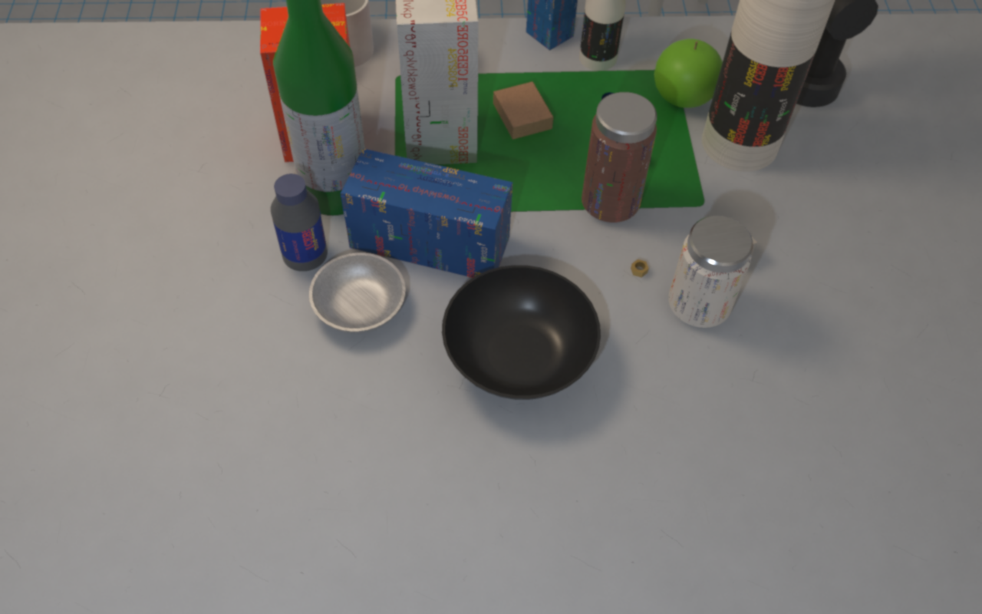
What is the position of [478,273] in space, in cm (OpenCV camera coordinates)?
(-1.3, -3.4, 101.3)

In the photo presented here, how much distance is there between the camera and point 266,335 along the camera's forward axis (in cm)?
97.8

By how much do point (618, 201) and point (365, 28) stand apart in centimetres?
38.4

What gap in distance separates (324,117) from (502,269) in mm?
227

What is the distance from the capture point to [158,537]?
85.8 centimetres

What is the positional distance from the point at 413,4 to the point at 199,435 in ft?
1.51

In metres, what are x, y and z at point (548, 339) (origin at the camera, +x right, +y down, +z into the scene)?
(0.058, 0.032, 0.977)

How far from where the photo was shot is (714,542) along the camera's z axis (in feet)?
2.84

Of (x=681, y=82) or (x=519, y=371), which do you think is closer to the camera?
(x=519, y=371)

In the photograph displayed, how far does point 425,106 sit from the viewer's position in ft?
3.39

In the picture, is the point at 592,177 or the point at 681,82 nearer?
the point at 592,177

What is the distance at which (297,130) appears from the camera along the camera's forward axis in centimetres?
96.7

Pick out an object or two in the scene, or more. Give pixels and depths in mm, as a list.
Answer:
- bowl (521,331): 981 mm
- bottle (298,224): 961 mm

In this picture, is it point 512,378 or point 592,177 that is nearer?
point 512,378

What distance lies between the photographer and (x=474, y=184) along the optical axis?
3.205ft

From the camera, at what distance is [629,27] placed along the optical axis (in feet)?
4.10

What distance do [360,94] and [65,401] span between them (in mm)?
488

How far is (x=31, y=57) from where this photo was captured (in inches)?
47.12
